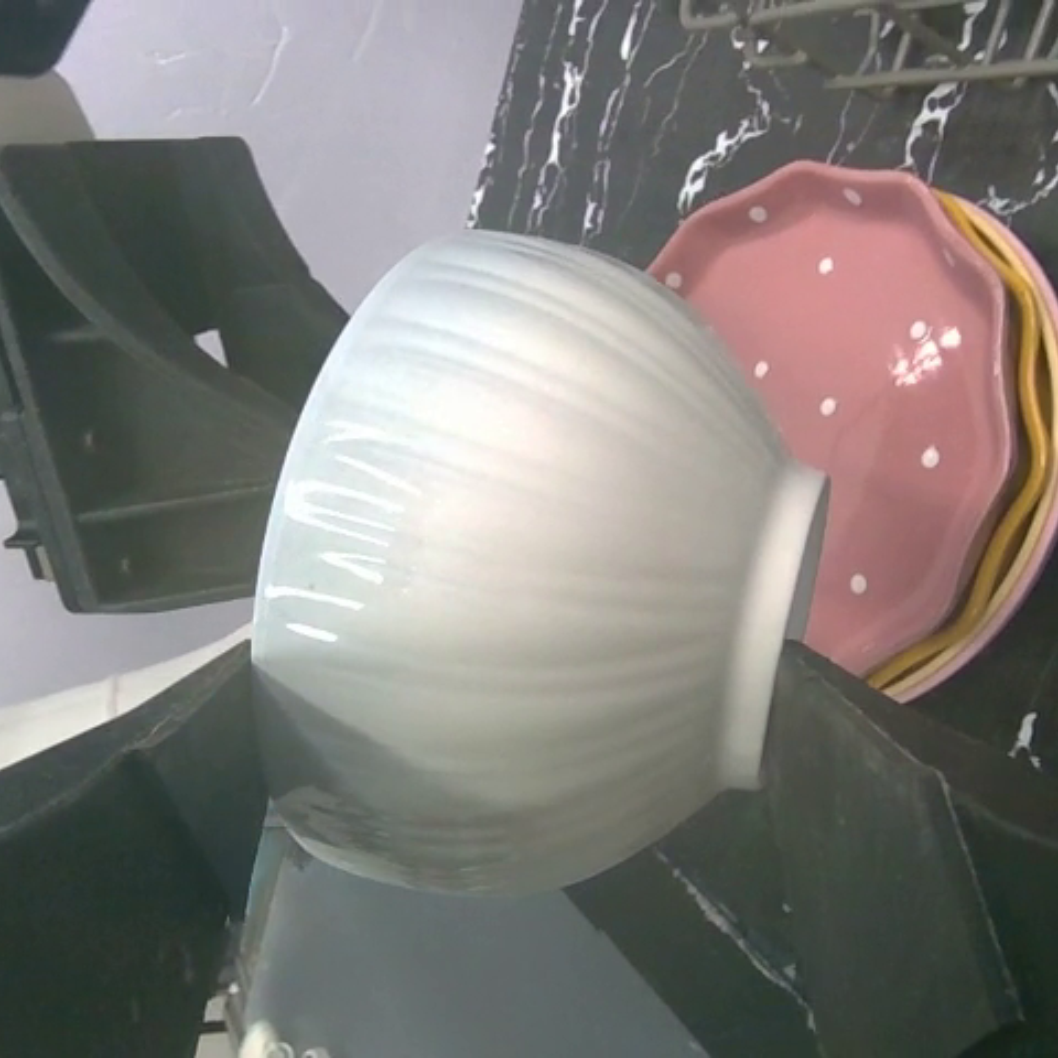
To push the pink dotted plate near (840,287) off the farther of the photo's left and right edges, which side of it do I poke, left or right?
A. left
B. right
B
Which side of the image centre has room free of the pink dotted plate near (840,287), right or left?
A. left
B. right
A
